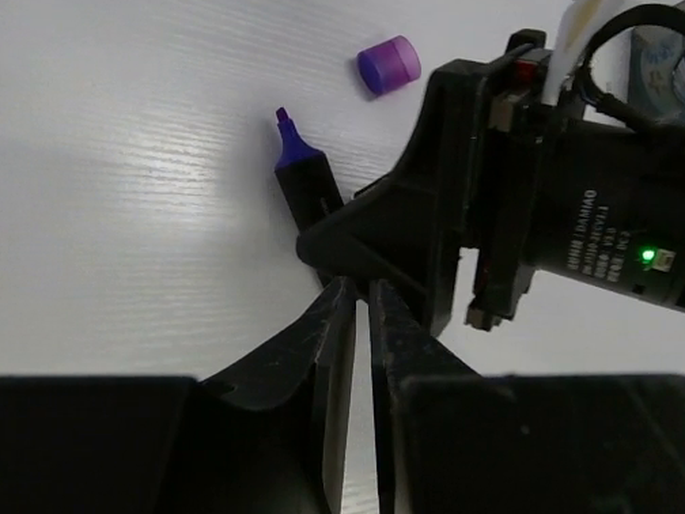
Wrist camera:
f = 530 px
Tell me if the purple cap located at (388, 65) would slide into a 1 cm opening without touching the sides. no
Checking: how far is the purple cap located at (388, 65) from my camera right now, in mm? Maybe 286 mm.
